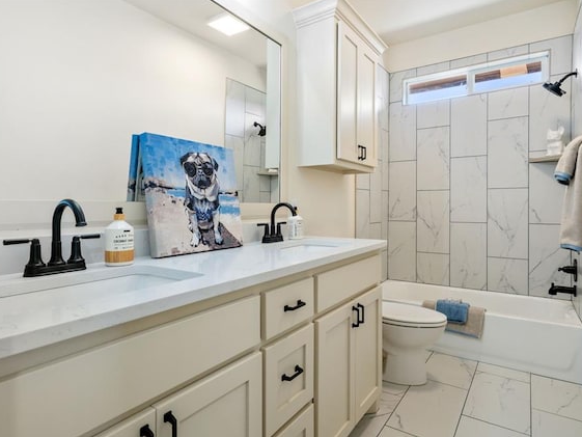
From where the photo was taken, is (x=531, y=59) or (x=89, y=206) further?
(x=531, y=59)

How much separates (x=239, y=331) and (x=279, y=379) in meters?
0.28

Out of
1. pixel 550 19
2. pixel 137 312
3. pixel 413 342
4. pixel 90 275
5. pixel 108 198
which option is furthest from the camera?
pixel 550 19

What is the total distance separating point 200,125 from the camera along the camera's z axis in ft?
5.22

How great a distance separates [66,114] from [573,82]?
333cm

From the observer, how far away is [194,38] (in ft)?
5.15

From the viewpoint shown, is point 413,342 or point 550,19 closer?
point 413,342

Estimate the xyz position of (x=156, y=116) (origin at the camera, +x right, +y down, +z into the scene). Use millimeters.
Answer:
(-530, -399, 1404)

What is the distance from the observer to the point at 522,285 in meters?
2.96

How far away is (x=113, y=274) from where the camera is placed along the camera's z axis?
1079mm

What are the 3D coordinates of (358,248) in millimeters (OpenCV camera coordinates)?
(297, 133, 1567)

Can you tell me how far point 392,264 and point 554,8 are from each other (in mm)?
2475

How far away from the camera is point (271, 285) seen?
1.08m

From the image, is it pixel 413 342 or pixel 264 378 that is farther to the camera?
pixel 413 342

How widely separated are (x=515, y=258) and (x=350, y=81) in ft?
6.94

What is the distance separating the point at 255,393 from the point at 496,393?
5.90ft

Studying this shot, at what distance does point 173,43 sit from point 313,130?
91 centimetres

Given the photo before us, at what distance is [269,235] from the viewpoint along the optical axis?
185 centimetres

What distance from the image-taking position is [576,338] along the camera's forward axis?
2.22 m

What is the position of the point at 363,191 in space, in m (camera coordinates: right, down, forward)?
(0.63, -0.23, 3.06)

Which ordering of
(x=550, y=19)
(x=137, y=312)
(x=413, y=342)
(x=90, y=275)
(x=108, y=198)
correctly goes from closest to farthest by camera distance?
(x=137, y=312)
(x=90, y=275)
(x=108, y=198)
(x=413, y=342)
(x=550, y=19)

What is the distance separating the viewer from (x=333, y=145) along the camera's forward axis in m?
2.06

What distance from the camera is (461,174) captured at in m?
3.25
